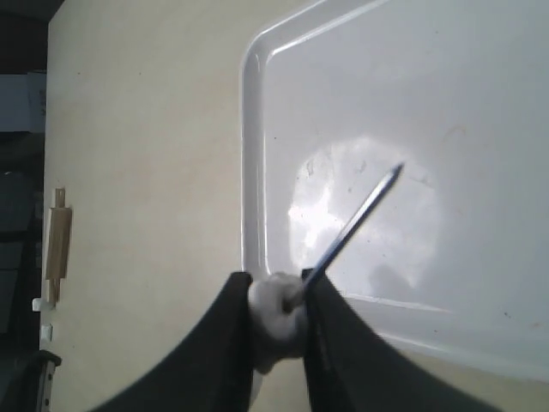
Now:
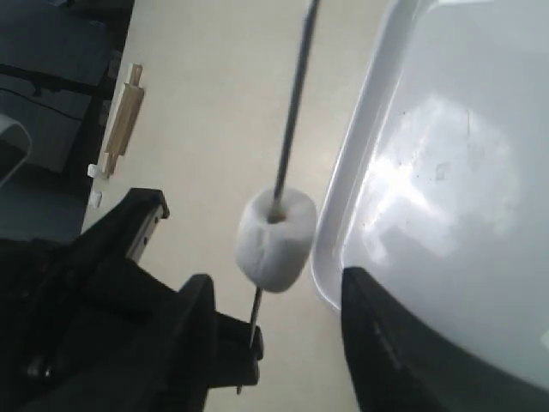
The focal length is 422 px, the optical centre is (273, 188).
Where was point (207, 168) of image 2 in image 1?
[144, 250]
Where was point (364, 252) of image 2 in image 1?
[282, 255]
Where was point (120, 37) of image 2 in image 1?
[40, 178]
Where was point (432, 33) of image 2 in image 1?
[274, 75]
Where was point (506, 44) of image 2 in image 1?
[318, 66]
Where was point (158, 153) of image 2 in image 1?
[97, 258]
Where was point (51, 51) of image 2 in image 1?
out of view
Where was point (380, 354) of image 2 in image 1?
on the gripper
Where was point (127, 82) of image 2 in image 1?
[53, 207]
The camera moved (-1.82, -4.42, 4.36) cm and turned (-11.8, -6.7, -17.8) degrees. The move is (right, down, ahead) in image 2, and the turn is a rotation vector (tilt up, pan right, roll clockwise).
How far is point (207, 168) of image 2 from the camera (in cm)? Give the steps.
In image 1: (144, 250)
Lens distortion: small
With the camera's turn undone = (144, 250) rotated by (11.8, 6.7, 17.8) degrees = (197, 130)
Shift in y = 130 - 168 = -38 px
Pixels from centre = 130 - 188 = -58 px
Depth = (focal length * move down - pixels from centre * move ahead) / shift = (422 * (-4.42) - (-58) * 4.36) / (-38) = (-1865.24 - (-252.88)) / (-38) = -1612.36 / (-38) = 42.4 cm
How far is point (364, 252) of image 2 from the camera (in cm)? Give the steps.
In image 1: (282, 255)
Lens distortion: small
With the camera's turn undone = (282, 255) rotated by (11.8, 6.7, 17.8) degrees = (323, 176)
Shift in y = 176 - 252 = -76 px
Pixels from centre = 176 - 188 = -12 px
Depth = (focal length * move down - pixels from centre * move ahead) / shift = (422 * (-4.42) - (-12) * 4.36) / (-76) = (-1865.24 - (-52.32)) / (-76) = -1812.92 / (-76) = 23.9 cm
